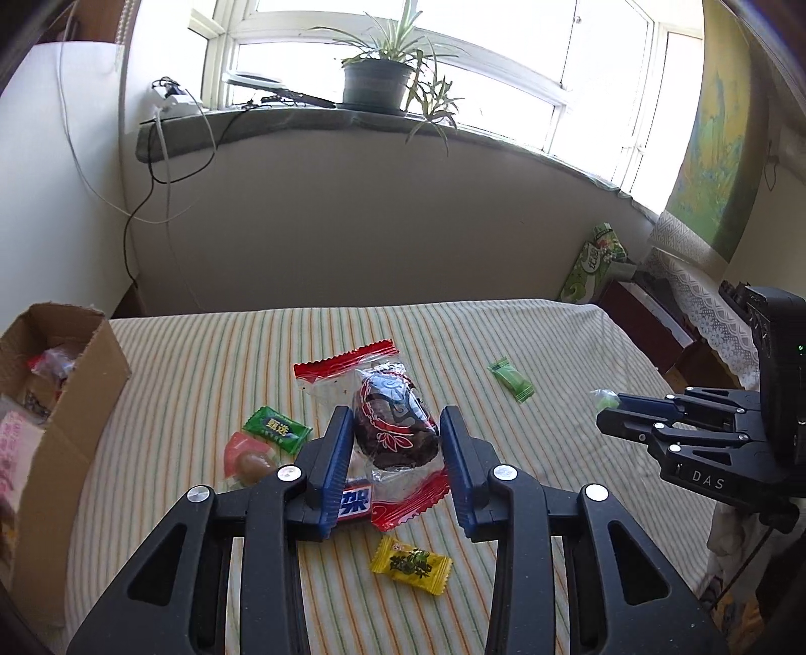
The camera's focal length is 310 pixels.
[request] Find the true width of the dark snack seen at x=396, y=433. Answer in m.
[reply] approx. 0.028 m
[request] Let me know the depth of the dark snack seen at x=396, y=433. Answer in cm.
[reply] approx. 10.4 cm
